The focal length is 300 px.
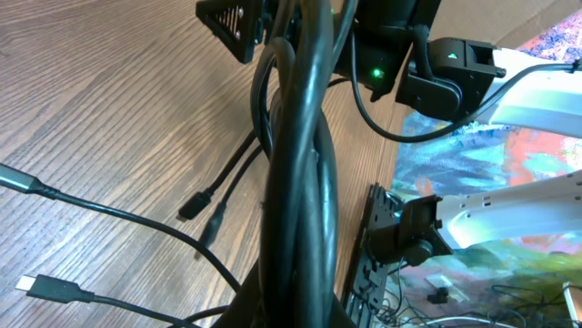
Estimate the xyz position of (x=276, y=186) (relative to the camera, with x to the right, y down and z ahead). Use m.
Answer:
(-0.003, 0.004, 0.061)

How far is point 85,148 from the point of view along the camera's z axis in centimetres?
35.1

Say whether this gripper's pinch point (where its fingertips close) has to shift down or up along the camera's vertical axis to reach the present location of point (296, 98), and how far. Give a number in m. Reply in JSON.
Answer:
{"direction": "up", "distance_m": 0.047}

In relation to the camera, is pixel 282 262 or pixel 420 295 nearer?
pixel 282 262

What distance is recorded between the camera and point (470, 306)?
155.4 centimetres

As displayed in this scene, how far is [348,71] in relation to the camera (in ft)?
0.991

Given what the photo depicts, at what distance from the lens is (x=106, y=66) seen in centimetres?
40.9

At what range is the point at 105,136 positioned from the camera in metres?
0.371

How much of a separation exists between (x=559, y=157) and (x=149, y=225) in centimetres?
107.9

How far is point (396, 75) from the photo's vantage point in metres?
0.299

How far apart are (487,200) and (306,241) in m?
0.416

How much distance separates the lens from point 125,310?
1.024 ft

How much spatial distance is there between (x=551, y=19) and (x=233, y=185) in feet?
2.636

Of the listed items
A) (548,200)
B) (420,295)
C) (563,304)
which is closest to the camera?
(548,200)

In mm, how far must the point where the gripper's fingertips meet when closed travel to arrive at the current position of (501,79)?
278

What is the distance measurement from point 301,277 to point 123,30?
517 mm

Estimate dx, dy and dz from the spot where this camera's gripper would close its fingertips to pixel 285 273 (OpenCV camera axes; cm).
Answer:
(-0.1, -1.1, -3.3)

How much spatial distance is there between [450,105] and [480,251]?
1.283 meters

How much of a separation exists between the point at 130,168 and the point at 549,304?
1640 mm

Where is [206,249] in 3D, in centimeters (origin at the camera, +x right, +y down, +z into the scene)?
(-11.2, 11.1, 38.9)

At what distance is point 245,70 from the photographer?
56.8 centimetres

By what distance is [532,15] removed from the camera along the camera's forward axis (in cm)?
68.3

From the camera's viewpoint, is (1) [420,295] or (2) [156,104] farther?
(1) [420,295]

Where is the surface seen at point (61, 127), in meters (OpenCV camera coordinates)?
(-0.273, -0.044, 0.346)

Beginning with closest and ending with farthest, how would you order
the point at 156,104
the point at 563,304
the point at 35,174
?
the point at 35,174 → the point at 156,104 → the point at 563,304

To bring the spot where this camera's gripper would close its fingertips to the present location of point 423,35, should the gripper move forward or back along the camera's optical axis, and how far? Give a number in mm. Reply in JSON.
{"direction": "forward", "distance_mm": 169}
